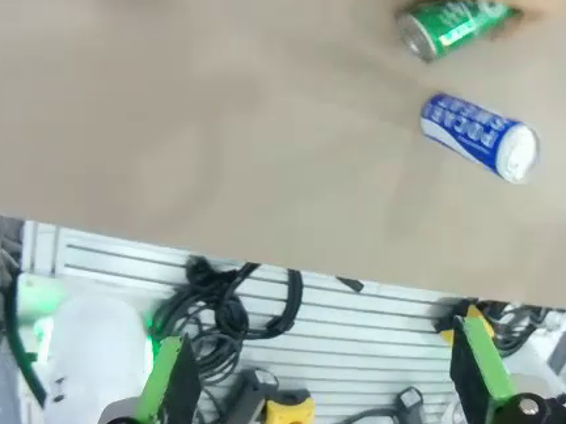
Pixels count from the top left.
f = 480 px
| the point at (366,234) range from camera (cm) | 52.1 |
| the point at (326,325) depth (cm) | 74.3 |
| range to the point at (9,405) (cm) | 112.1 |
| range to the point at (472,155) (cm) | 39.8 |
